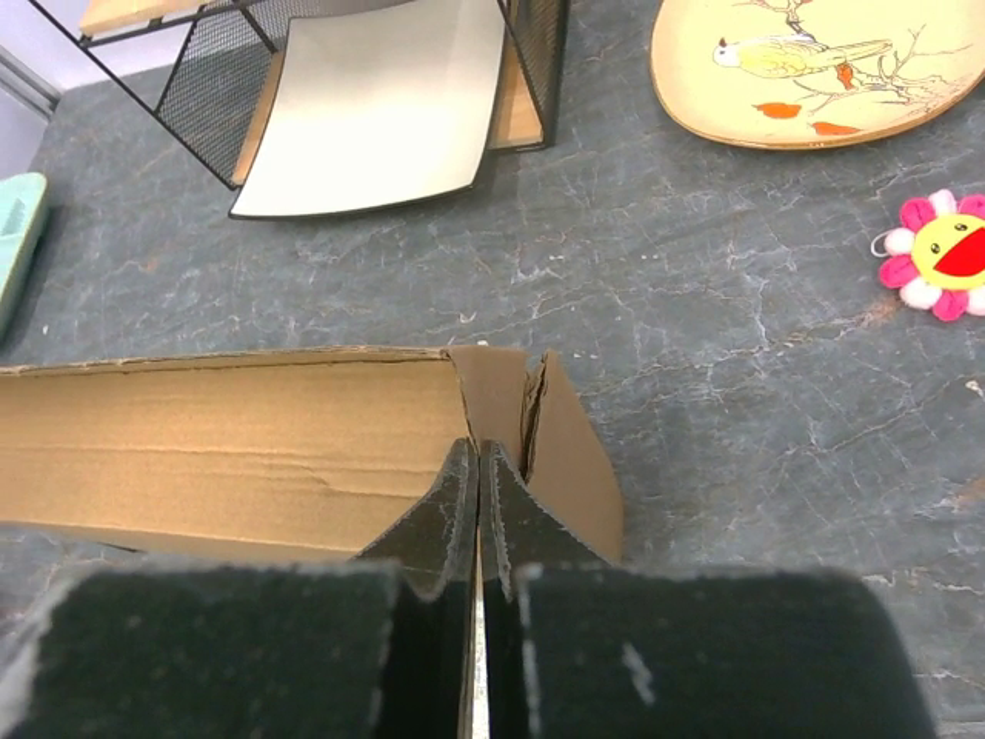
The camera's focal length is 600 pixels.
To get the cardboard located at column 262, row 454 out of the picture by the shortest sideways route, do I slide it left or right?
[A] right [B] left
B
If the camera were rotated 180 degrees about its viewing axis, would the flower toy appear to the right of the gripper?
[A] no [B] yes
A
